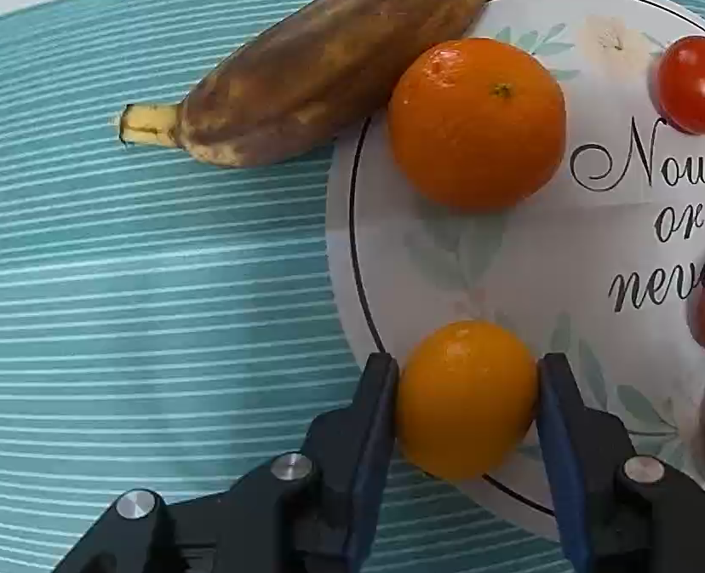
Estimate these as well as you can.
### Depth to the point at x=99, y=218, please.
14.4 cm

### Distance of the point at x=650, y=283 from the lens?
13.7 cm

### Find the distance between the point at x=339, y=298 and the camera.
13.8 cm

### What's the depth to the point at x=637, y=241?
14.0 cm

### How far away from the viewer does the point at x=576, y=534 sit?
7.2 cm

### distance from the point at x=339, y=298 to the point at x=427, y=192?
3.6 cm

